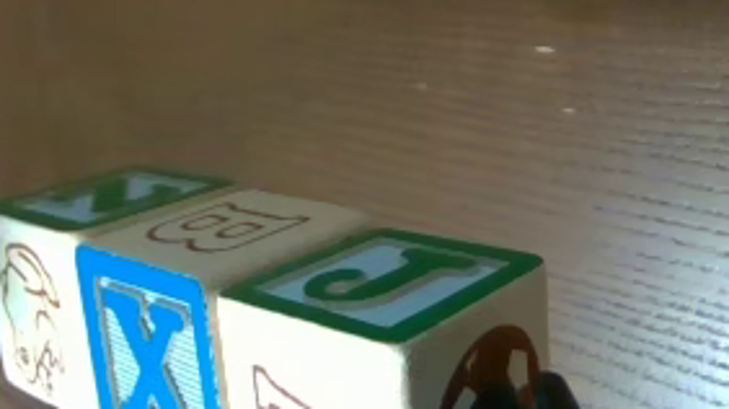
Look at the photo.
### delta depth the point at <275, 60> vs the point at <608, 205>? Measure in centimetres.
7.5 centimeters

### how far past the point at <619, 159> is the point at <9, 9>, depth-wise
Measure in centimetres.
19.1 centimeters

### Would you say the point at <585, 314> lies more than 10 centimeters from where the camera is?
Yes

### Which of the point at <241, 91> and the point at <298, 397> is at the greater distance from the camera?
The point at <241, 91>

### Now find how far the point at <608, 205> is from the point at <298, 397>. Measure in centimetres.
13.8 centimeters

